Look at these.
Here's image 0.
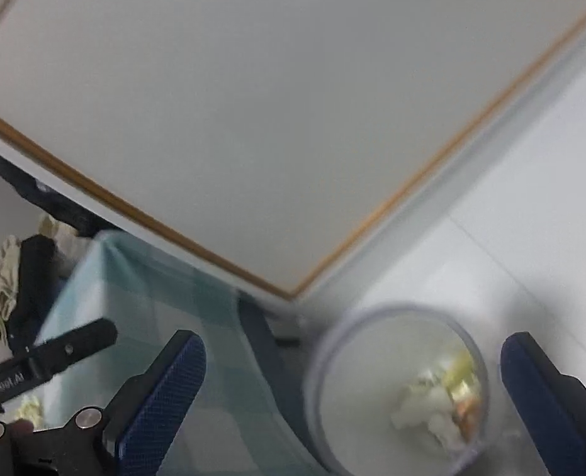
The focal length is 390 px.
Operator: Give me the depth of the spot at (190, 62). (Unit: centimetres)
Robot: 34.3
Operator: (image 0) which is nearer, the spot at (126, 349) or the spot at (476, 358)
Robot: spot at (476, 358)
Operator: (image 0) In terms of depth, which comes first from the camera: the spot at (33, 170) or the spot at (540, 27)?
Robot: spot at (33, 170)
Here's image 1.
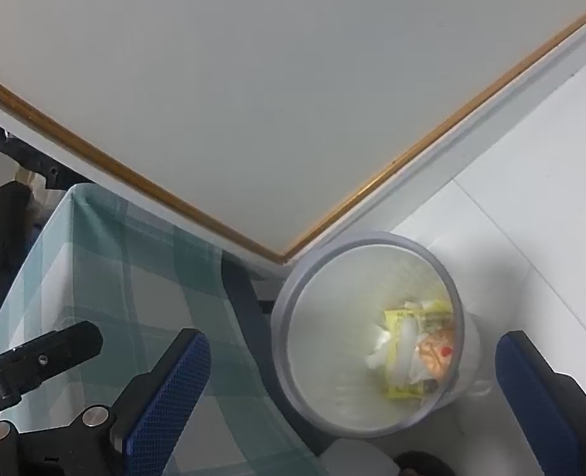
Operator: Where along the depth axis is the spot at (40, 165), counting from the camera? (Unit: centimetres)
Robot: 45.9
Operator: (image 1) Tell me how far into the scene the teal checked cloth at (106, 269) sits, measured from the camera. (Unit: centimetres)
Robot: 35.8
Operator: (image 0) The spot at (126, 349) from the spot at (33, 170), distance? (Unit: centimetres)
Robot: 20.9
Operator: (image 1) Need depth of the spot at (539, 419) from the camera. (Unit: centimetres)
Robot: 7.5
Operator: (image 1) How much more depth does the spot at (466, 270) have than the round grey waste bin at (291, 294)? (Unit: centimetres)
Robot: 11.1
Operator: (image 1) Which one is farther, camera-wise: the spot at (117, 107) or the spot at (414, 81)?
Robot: spot at (414, 81)
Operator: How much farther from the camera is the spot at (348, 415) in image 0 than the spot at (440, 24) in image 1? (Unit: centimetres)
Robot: 8.6
